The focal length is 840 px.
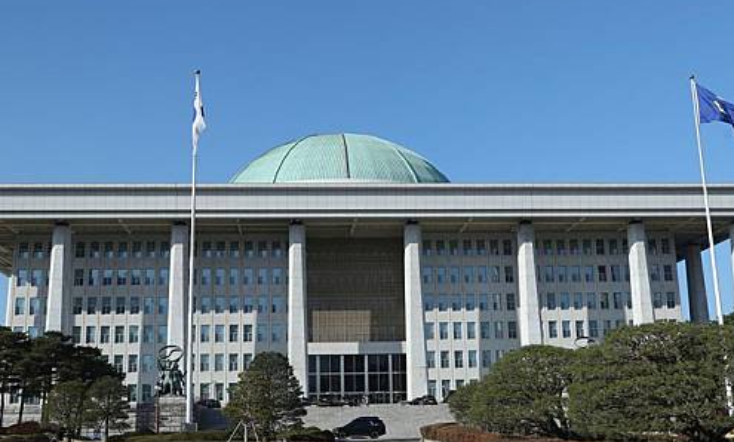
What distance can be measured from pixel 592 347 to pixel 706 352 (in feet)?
21.0

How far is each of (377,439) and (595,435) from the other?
109ft

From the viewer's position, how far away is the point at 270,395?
4867 centimetres

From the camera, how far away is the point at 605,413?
27259 millimetres

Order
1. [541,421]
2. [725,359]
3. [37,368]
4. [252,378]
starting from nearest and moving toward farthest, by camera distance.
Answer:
[725,359]
[541,421]
[252,378]
[37,368]

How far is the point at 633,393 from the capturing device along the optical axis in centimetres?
2670

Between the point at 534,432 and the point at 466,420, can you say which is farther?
the point at 466,420

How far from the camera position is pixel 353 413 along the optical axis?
71.3 m

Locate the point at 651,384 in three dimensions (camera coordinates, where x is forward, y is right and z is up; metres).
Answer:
(26.26, 8.81, -5.07)

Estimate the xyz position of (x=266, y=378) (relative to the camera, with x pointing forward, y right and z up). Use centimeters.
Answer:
(4889, -588, -920)

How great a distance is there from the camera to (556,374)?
125ft

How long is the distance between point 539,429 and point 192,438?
62.5 ft

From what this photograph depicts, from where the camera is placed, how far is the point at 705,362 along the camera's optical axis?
27.1 metres

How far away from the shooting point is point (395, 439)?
61.1 metres

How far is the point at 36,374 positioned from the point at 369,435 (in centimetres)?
2492

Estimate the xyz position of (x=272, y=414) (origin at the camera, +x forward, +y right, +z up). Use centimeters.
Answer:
(4783, -542, -1103)

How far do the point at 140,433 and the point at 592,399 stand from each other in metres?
34.1

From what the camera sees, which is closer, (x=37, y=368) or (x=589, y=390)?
(x=589, y=390)

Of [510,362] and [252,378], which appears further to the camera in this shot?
[252,378]

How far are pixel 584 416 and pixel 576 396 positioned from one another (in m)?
1.37

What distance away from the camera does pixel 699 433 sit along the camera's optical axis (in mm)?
27235

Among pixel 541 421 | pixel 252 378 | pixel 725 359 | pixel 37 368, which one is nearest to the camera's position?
pixel 725 359

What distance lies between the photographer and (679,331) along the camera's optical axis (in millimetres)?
28613
